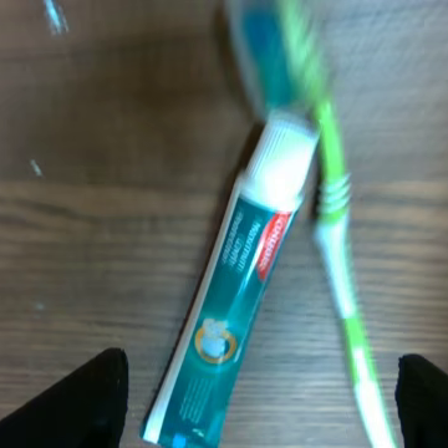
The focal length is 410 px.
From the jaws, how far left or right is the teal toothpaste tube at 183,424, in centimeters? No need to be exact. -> left: 3 cm
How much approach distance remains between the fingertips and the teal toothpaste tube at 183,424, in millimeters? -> ~41 mm
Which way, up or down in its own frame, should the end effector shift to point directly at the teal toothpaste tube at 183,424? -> down
